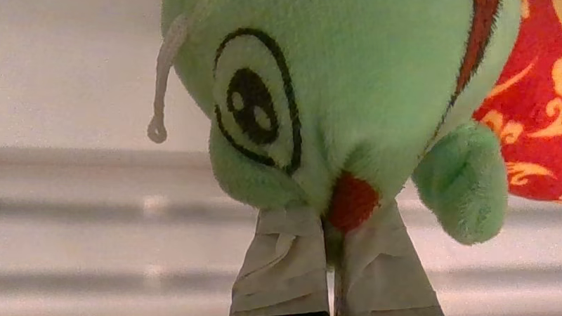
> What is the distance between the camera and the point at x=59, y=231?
25.4 centimetres
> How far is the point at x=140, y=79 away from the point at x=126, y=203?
7.1 centimetres
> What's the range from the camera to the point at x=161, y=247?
26.3 centimetres
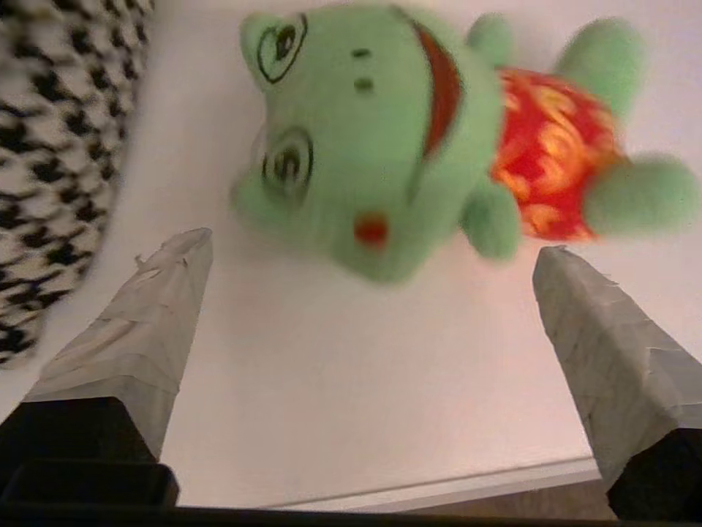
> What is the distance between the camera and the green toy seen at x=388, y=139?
17.0 centimetres
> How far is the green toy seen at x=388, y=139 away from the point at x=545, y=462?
16.3 centimetres
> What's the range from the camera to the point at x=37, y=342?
20.4 centimetres
